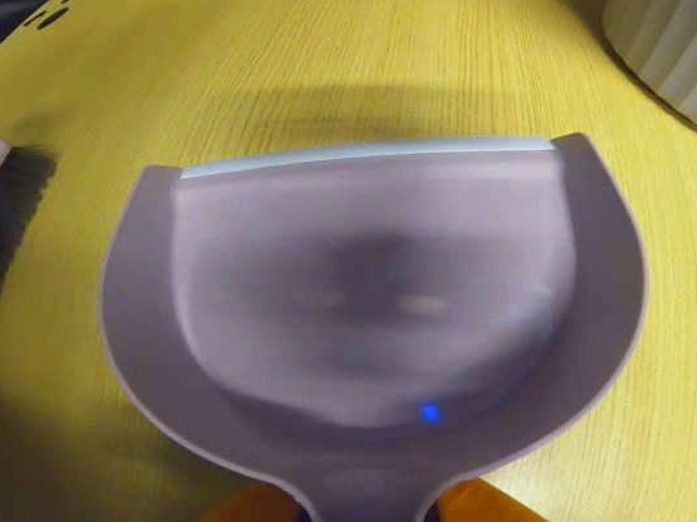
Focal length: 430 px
[request] Looking at this photo, is pixel [537, 119] or pixel [521, 246] farther from where the picture was taken? Answer in a sentence.
[reply] Of the pair pixel [537, 119] and pixel [521, 246], the one farther out is pixel [537, 119].
[request] Which is closer: pixel [514, 296], pixel [467, 489]? Answer in a sentence.
[reply] Pixel [514, 296] and pixel [467, 489] differ in depth, and the closer of them is pixel [467, 489].
[request] How far off is pixel [158, 363] from whoever took this picture? [cm] Answer in a sentence.
[reply] The distance from the camera to pixel [158, 363] is 14.1 cm.
[request] Could you check if pixel [71, 268] is closer to the camera than 10 cm? Write 1 for yes and 0 for no.
[reply] 0
[request] the depth at pixel [644, 43]? [cm] Answer in a sentence.
[reply] The range from the camera to pixel [644, 43] is 17.0 cm.
[request] What is the Euclidean distance between pixel [521, 246] and pixel [158, 363]? [cm] Answer in a sentence.
[reply] A string stretched from pixel [521, 246] to pixel [158, 363] would measure 15.5 cm.
